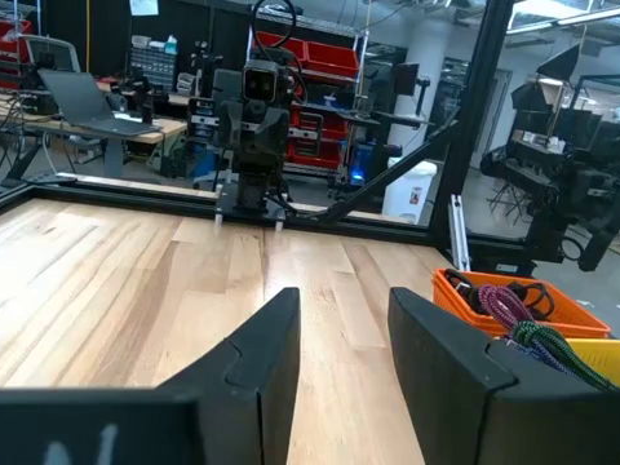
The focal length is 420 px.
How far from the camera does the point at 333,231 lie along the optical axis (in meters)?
0.788

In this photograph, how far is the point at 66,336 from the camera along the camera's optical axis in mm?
377

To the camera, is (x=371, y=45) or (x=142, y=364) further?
(x=371, y=45)

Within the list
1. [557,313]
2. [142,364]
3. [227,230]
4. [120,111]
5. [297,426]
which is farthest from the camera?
[120,111]

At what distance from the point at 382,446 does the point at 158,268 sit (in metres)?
0.353

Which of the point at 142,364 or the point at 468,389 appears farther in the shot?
the point at 142,364

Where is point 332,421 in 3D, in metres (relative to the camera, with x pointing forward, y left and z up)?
(0.334, -0.018, -0.152)

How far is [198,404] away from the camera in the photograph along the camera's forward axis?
1.40 inches

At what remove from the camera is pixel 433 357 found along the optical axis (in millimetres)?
78

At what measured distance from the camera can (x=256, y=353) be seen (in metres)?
0.069

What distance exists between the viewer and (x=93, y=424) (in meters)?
0.036

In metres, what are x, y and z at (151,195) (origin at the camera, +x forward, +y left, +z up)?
(0.786, 0.298, 0.069)

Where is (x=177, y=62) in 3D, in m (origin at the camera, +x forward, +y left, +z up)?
(4.906, 1.557, 1.999)

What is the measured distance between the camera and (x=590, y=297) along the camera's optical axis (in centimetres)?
271.2

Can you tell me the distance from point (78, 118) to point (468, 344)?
212.7cm

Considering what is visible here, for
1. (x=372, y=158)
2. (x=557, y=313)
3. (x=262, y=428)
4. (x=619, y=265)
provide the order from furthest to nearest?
1. (x=372, y=158)
2. (x=619, y=265)
3. (x=557, y=313)
4. (x=262, y=428)

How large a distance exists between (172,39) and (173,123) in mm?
2860

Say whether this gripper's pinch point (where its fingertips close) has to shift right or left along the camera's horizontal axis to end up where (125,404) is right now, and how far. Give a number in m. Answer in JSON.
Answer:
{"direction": "left", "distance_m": 0.026}

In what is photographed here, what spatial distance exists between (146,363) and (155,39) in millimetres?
5277

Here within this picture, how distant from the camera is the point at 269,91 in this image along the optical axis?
1.894 ft

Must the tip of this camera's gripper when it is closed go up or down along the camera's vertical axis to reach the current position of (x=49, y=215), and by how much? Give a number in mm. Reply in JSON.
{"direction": "up", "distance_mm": 47}

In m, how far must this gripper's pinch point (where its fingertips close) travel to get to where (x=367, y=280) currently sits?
0.511

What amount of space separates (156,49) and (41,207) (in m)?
4.780

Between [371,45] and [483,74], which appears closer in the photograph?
[483,74]

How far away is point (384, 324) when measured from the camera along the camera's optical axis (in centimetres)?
49.6

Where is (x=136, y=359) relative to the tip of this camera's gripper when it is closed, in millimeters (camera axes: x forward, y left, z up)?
(255, 163, -92)

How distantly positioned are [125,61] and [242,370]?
5527 mm
